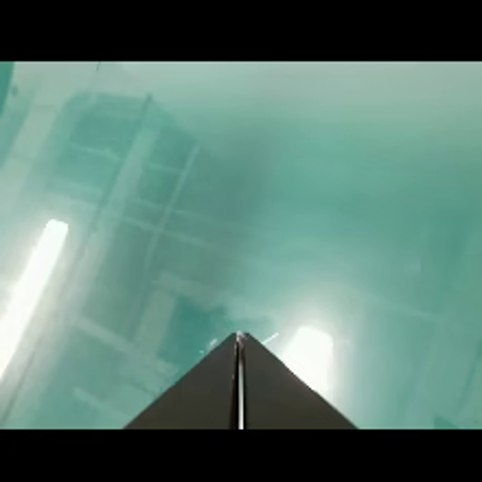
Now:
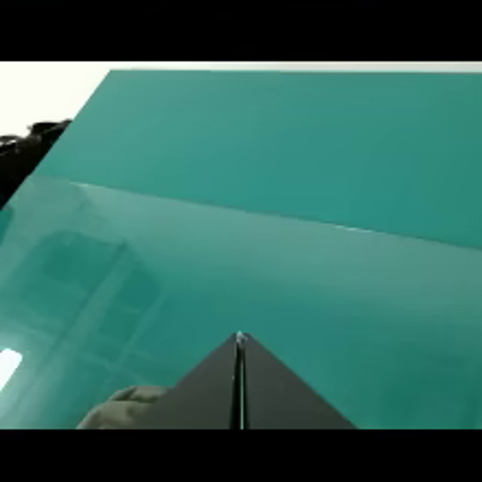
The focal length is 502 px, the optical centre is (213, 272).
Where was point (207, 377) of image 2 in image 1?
on the gripper
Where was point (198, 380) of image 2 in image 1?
on the gripper
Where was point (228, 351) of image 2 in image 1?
on the gripper
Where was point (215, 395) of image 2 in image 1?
on the gripper
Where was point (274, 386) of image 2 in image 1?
on the gripper
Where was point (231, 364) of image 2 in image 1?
on the gripper
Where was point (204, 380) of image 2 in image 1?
on the gripper
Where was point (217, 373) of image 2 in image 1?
on the gripper
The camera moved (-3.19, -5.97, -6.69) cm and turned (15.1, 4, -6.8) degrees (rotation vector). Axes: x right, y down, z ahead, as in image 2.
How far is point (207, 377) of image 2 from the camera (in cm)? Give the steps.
Match in image 1: it moves with the camera, so can't triangulate
Depth by eye ≈ 13.0 cm
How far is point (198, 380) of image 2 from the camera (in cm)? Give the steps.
Match in image 1: it moves with the camera, so can't triangulate
Depth by eye ≈ 12.9 cm
